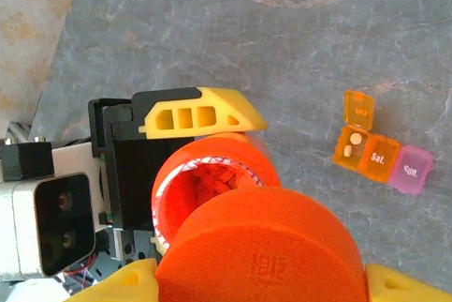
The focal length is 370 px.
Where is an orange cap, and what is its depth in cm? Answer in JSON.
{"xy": [206, 174], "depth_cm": 15.2}
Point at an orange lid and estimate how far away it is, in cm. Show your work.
Pixel: (260, 275)
Opposite edges: (158, 281), (365, 281)
Size in pixels = 365 - 158 = 207 px
True size ≈ 4.4 cm
Depth = focal length × true size / size in pixels = 370 × 4.4 / 207 = 7.9 cm
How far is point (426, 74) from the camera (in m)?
0.336
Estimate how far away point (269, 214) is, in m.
0.077
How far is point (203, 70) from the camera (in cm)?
46.8
